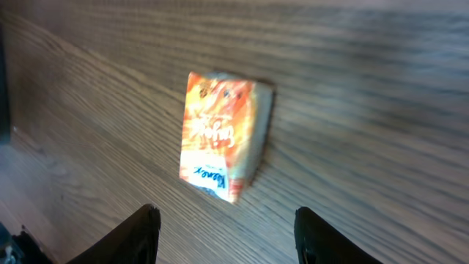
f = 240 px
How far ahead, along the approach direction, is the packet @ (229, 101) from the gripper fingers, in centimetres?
about 6.1 cm
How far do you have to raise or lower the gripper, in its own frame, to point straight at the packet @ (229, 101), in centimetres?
2.9 cm up
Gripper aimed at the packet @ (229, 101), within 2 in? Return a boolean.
true
